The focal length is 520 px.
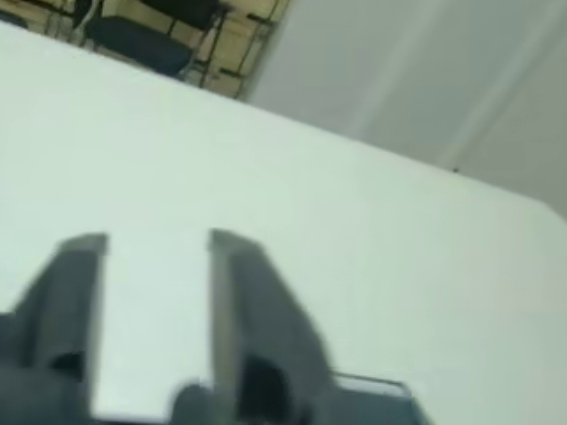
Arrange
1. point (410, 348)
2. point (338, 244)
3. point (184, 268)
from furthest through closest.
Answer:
1. point (338, 244)
2. point (410, 348)
3. point (184, 268)

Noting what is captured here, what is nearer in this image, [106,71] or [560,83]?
[106,71]

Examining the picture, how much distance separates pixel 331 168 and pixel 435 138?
95.63 inches

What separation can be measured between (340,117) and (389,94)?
0.245 metres

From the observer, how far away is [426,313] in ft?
1.522

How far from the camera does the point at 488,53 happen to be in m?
2.859

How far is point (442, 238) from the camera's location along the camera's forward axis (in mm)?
646

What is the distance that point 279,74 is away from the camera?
2691 millimetres

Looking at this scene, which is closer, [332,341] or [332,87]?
[332,341]

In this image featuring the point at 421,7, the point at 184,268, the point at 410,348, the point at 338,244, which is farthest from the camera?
the point at 421,7

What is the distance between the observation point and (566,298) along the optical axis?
0.666 metres

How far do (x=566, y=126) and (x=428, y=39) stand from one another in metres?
0.699

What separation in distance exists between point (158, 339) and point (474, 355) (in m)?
0.272

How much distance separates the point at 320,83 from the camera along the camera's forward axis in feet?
9.035

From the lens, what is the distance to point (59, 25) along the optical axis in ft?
7.420

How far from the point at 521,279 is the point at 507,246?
9.4 centimetres

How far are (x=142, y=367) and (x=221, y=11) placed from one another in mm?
2281

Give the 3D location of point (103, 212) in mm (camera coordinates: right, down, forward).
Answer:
(-124, -2, 353)

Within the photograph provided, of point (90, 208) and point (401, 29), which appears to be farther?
point (401, 29)

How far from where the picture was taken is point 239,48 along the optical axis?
2.642m

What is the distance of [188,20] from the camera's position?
2.287 meters

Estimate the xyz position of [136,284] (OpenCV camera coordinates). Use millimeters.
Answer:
(-86, 42, 302)

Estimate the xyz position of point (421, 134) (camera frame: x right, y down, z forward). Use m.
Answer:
(0.670, -0.378, 2.978)
